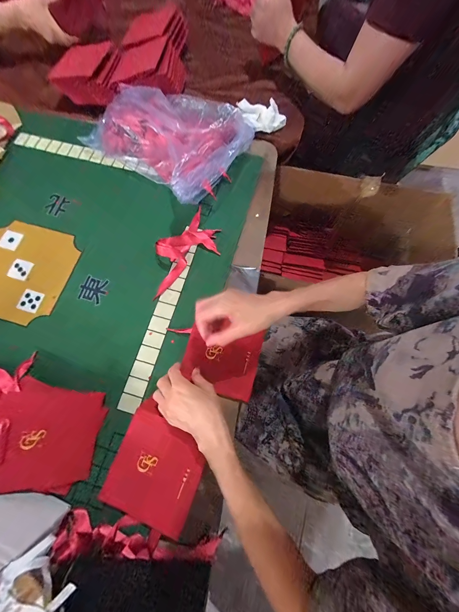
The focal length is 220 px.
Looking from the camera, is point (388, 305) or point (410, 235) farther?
point (410, 235)

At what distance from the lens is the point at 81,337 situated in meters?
0.50

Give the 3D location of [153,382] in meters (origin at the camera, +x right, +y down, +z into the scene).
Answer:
(-0.143, 0.144, 0.414)

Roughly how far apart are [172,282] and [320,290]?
0.29 m

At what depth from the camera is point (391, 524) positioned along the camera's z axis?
0.22 meters

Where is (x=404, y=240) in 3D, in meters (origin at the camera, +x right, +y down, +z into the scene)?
(0.664, -0.247, 0.833)

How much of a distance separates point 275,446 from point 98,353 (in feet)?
1.49

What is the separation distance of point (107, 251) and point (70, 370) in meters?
0.28

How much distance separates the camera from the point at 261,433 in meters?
0.49

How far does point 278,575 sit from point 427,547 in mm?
171

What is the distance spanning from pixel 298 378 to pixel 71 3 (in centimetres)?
116.3

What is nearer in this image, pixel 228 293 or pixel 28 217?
pixel 228 293

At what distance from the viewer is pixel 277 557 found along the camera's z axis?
0.27 m

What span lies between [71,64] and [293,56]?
0.56 meters

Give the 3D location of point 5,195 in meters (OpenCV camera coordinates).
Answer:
(-0.529, -0.262, 0.518)

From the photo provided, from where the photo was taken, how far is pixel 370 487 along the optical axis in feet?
0.83

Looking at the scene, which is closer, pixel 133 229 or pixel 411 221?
pixel 133 229

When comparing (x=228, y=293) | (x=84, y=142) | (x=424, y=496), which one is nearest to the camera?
(x=424, y=496)

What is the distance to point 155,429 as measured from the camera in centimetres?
37.2

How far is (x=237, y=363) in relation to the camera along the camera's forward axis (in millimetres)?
423

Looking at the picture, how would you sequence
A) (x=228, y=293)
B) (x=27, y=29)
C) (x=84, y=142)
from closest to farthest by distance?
1. (x=228, y=293)
2. (x=84, y=142)
3. (x=27, y=29)

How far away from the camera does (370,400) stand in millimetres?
319

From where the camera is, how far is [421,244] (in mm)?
828
